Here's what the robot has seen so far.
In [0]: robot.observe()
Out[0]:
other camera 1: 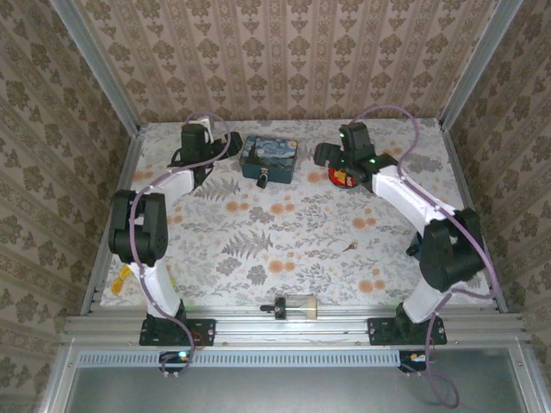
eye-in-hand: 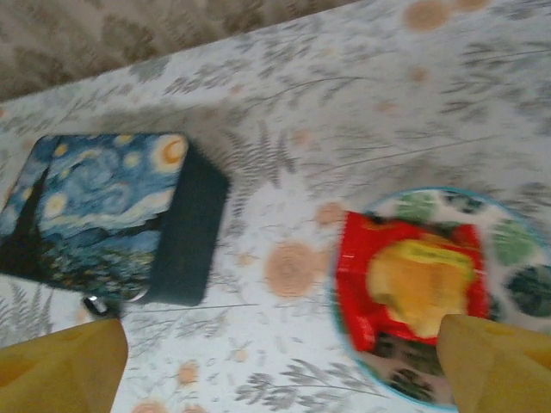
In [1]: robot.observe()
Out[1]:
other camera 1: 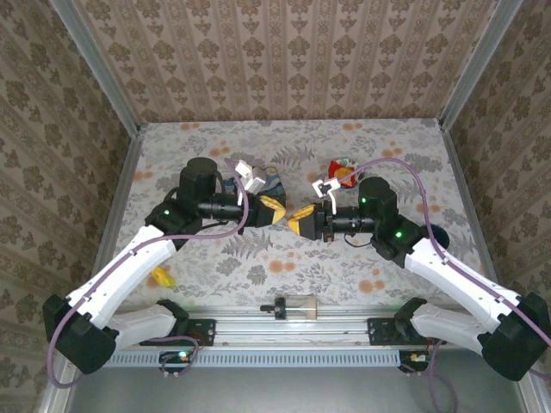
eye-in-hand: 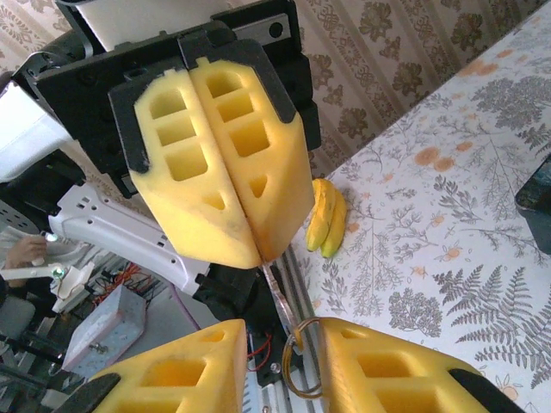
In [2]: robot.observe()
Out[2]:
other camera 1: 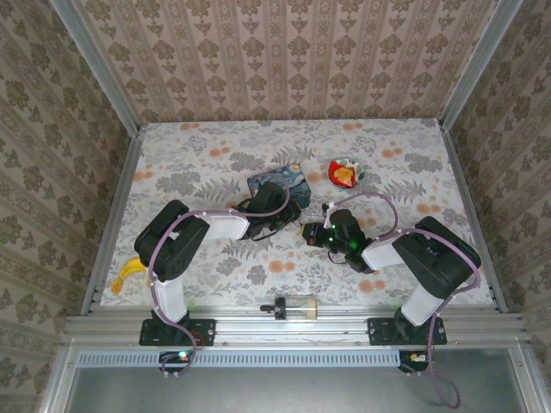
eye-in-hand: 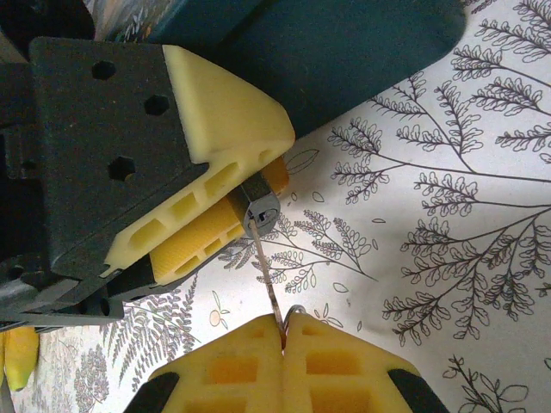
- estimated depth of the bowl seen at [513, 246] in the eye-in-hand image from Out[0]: 7.6 inches
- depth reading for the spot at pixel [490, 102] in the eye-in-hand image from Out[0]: 10.6 inches
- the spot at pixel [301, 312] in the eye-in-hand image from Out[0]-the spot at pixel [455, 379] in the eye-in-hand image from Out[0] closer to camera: the spot at pixel [455, 379] in the eye-in-hand image from Out[0]
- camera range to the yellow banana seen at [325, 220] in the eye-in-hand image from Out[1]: 20.3 inches
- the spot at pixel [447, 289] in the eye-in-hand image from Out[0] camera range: 7.7 inches
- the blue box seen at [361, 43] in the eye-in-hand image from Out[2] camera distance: 3.9 inches
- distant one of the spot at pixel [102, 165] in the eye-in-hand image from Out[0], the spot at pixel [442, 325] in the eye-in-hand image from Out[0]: the spot at pixel [102, 165] in the eye-in-hand image from Out[0]
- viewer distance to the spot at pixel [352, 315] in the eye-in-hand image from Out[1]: 17.0 inches
